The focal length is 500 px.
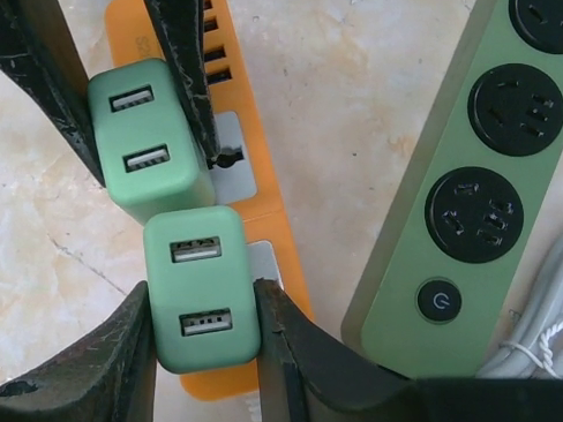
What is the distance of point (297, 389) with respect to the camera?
0.266 feet

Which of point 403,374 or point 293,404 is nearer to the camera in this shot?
point 293,404

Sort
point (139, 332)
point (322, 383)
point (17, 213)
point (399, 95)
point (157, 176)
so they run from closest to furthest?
point (322, 383) < point (139, 332) < point (157, 176) < point (17, 213) < point (399, 95)

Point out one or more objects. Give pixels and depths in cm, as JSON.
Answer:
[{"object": "orange strip", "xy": [261, 164], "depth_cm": 17.7}]

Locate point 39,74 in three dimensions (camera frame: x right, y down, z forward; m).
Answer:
(-0.058, -0.033, 0.114)

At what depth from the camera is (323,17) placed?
0.231 meters

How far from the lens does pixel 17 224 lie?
207 mm

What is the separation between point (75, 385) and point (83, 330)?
0.145 meters

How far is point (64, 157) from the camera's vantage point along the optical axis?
21.2 centimetres

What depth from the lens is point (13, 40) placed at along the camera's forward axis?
10.6cm

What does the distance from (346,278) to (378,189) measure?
41 millimetres

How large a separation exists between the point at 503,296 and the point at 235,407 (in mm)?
113

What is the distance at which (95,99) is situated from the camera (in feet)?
0.438

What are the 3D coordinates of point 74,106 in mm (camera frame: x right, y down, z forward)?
(-54, -27, 126)

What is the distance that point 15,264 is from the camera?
204 mm

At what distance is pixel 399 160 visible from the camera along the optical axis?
0.742ft

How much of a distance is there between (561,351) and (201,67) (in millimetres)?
163

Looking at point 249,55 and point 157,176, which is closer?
point 157,176
